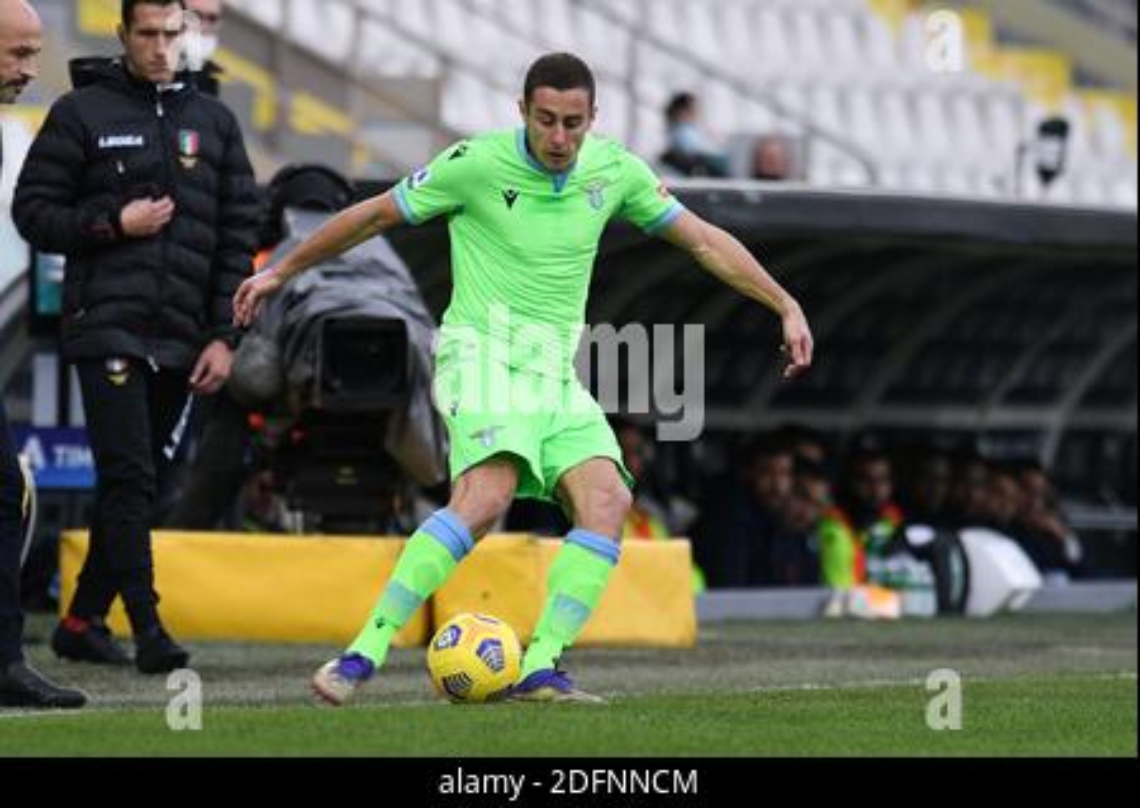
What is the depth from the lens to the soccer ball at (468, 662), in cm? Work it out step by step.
Edge pixels: (426, 657), (522, 657)
True span parallel to the image plane ≈ 26.0 cm
Span in the image = 522 - 426 = 96 px
Focal length ≈ 3040 px
Distance = focal length * true span / span in the image = 3040 * 26.0 / 96 = 823.3 cm
